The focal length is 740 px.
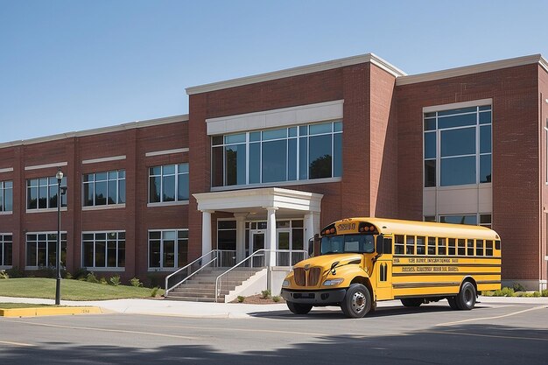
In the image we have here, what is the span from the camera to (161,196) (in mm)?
42875

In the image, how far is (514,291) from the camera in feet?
105

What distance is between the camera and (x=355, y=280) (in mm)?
21000

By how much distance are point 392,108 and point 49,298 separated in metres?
18.1

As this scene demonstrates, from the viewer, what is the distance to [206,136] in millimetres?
38938

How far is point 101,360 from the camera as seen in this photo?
1105 cm

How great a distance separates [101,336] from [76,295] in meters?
16.4

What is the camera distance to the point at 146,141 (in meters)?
43.5

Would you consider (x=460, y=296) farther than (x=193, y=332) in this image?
Yes

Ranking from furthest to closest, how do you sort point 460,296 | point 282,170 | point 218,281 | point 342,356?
point 282,170, point 218,281, point 460,296, point 342,356

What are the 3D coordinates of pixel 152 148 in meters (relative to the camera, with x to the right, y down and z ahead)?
(-7.09, -2.00, 43.19)

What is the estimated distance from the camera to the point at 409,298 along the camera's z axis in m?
22.8

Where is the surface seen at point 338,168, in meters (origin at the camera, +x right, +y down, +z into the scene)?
(3.04, -0.66, 34.94)

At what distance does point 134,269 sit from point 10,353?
3153 centimetres

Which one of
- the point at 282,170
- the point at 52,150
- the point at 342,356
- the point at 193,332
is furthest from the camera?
the point at 52,150

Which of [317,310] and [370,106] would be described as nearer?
[317,310]

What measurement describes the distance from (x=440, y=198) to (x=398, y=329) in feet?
62.9

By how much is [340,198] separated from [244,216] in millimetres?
5758

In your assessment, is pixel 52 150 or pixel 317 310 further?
pixel 52 150

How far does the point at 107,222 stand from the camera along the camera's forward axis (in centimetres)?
4522

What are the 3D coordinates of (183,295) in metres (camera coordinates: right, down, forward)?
(-3.84, 4.79, 31.33)

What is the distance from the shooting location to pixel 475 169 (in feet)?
113

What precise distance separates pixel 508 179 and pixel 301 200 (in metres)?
9.33
